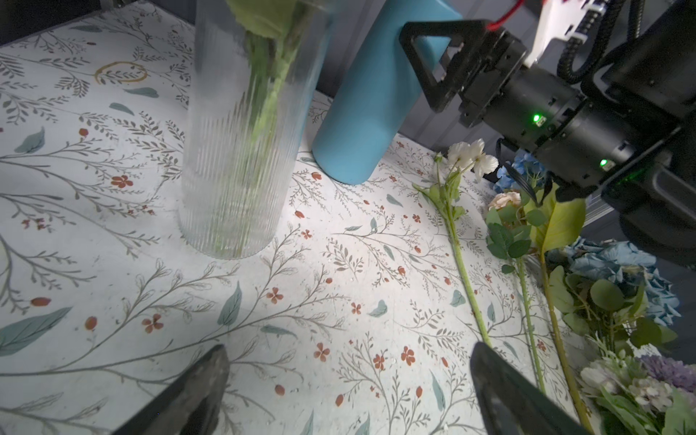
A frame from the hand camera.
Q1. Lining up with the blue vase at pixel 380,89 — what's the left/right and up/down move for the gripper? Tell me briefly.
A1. Move 3.9 cm right and 8.5 cm up to align with the blue vase at pixel 380,89.

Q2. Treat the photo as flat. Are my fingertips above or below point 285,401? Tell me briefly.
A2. In the photo, the fingertips are above point 285,401.

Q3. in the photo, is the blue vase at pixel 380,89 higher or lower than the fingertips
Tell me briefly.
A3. In the photo, the blue vase at pixel 380,89 appears higher than the fingertips.

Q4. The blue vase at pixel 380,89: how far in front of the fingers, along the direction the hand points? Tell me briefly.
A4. That'd be 23.1 cm.

